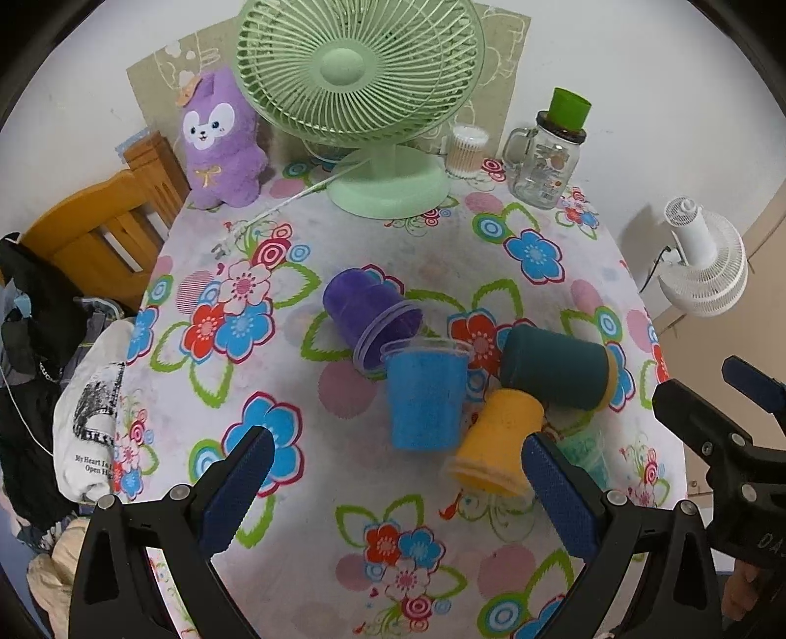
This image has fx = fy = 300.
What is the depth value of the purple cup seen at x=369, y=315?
Around 23.1 cm
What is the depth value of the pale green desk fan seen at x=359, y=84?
Around 16.9 cm
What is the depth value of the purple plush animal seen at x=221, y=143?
Around 28.6 cm
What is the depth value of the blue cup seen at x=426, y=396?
Around 21.5 cm
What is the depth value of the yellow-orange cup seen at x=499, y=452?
Around 18.7 cm
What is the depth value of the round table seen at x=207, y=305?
Around 30.7 cm
